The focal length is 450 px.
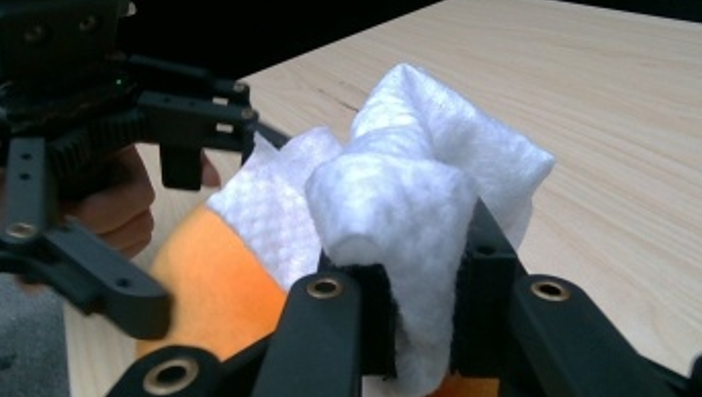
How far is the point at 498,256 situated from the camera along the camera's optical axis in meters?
0.073

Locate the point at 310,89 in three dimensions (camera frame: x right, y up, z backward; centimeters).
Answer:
(-4.3, 11.7, -47.4)

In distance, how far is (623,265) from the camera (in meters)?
0.228

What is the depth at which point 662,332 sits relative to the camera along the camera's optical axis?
196 millimetres

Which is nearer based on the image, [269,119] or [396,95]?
[396,95]

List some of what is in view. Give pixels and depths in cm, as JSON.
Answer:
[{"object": "crumpled white tissue wipe", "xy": [414, 193], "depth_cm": 7.5}]

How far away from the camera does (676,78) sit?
359 mm

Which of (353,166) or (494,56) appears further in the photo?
(494,56)

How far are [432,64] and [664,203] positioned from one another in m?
0.276

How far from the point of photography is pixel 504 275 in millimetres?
74

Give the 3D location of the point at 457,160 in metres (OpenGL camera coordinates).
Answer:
(0.025, 0.009, -0.102)

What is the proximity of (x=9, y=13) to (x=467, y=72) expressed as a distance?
0.374 meters

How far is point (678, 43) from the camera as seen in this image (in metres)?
0.406

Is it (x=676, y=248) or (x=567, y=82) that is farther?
(x=567, y=82)

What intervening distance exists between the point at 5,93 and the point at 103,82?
34 mm

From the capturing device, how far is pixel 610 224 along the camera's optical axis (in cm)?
25.1

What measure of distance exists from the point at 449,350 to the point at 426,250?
0.88 inches

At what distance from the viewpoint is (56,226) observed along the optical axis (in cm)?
13.5
